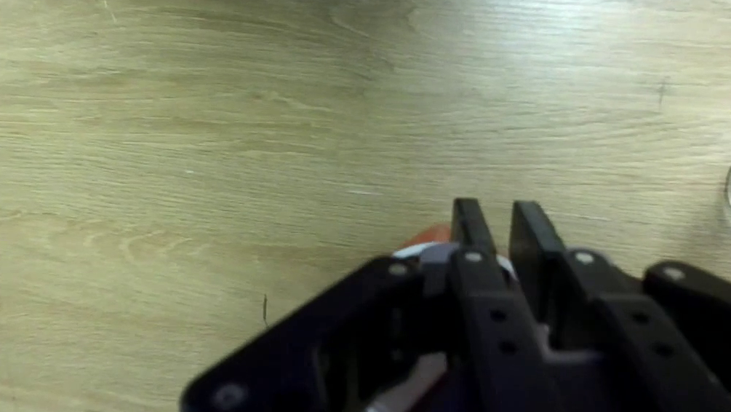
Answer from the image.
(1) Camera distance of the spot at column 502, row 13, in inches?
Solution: 12.3 in
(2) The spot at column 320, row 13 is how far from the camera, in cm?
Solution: 33.2 cm
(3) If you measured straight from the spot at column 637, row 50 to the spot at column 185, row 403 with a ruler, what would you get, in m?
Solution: 0.312 m
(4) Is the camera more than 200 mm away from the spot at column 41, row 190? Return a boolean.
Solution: true
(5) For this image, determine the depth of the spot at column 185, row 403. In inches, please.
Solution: 3.3 in
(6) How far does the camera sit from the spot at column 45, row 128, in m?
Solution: 0.384 m
